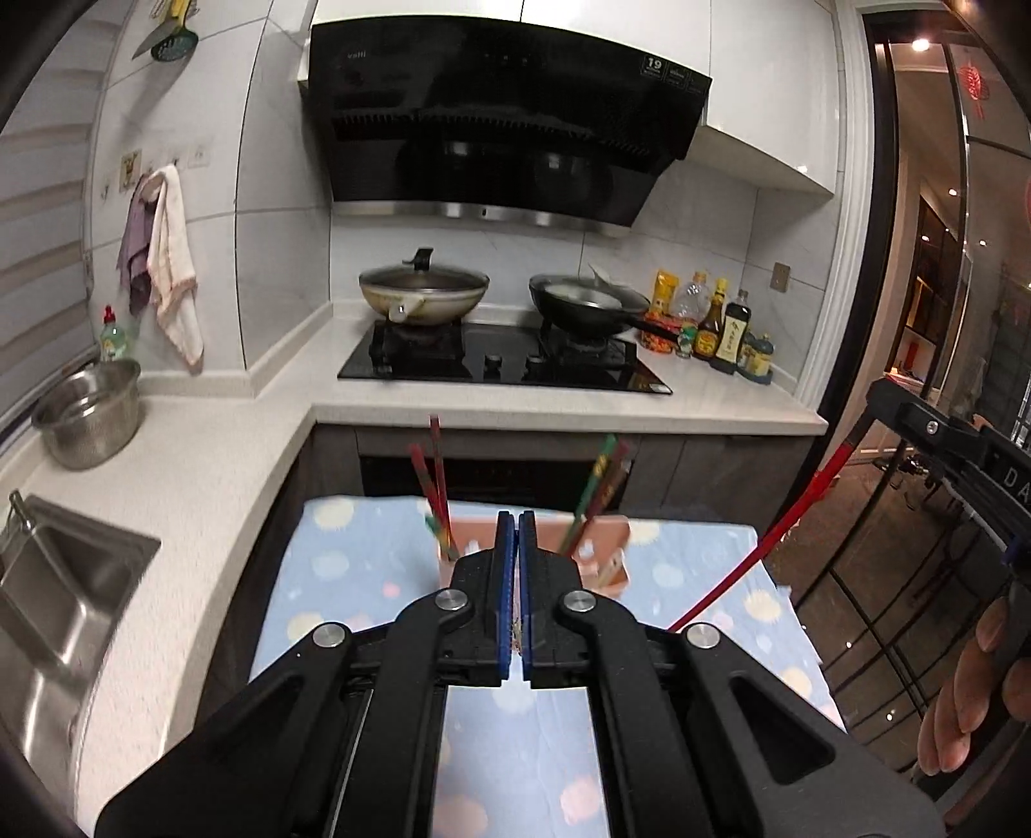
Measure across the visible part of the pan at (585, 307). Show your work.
Actual span ≈ 15.6 cm
Edges: (603, 338), (605, 275)
Apparent span = sqrt((605 - 603)^2 + (338 - 275)^2) = 63 px
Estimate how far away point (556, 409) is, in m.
0.764
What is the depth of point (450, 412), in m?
0.721
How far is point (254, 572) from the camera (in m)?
0.404
